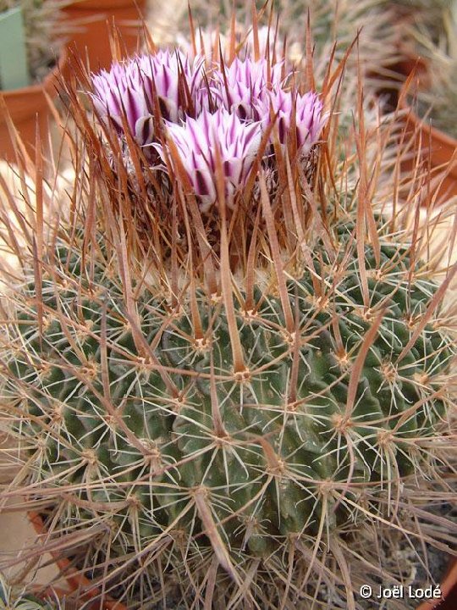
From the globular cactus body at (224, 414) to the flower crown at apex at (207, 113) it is 61 mm.
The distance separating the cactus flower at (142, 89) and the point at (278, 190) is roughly 36 mm.
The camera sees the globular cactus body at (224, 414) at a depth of 199 mm.
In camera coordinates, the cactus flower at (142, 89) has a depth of 210 mm.
